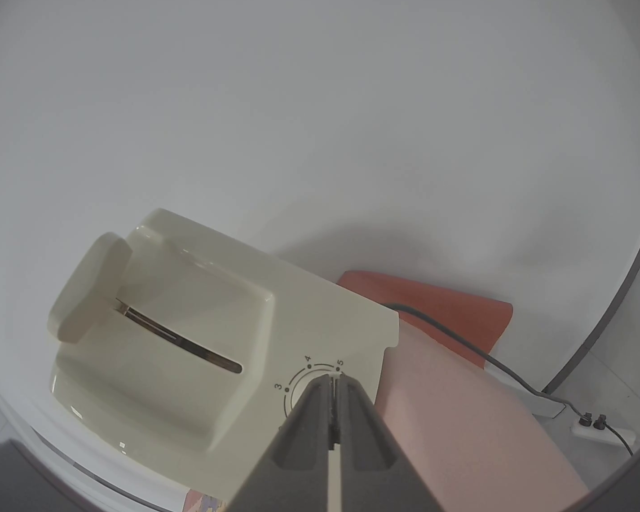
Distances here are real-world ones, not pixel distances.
Next, the distance between the spot at pixel (536, 259) and the spot at pixel (540, 248). Roughly is fine. about 19 mm
Of the two, the spot at pixel (422, 215) and the spot at pixel (265, 88), which one is farther back? the spot at pixel (422, 215)
Is the spot at pixel (505, 248) more distant from the camera than 200 mm? yes
Where along the depth axis is the spot at pixel (475, 195), counting from the camera? Roughly is fine. about 243 mm
Please tell me the depth of the spot at pixel (331, 52) as seen from the camera. Roughly is fine. about 191 mm
Give me the depth of the spot at pixel (536, 259). Roughly is fine. about 271 mm
Not the pixel distance, the real one: how far is the spot at pixel (265, 88) from the spot at pixel (331, 52)? Roughly is fine. about 75 mm
